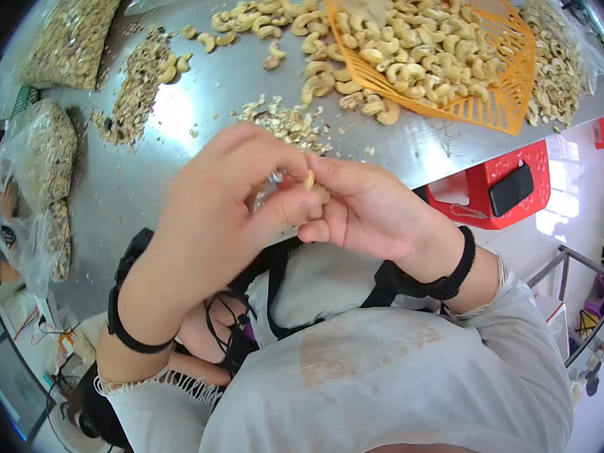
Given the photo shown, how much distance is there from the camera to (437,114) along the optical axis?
149mm

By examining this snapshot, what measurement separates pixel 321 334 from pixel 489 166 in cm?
50.4

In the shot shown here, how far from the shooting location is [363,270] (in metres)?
0.266

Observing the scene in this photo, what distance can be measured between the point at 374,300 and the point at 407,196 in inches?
5.69

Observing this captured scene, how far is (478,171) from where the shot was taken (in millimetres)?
416

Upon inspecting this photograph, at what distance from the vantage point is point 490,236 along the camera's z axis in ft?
3.212

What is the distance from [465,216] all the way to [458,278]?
45.9cm

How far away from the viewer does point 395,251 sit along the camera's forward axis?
173 mm

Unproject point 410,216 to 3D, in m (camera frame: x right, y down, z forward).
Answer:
(0.075, -0.007, 0.153)

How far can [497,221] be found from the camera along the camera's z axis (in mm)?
421

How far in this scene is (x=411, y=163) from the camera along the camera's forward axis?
0.212 metres

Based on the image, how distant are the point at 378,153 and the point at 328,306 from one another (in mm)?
174

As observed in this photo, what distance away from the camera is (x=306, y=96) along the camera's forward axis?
197 mm

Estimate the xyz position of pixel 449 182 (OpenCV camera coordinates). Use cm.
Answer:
(67.0, -20.6, 91.0)

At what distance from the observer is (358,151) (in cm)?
21.3

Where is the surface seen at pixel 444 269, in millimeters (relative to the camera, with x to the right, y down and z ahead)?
(122, 37, 174)
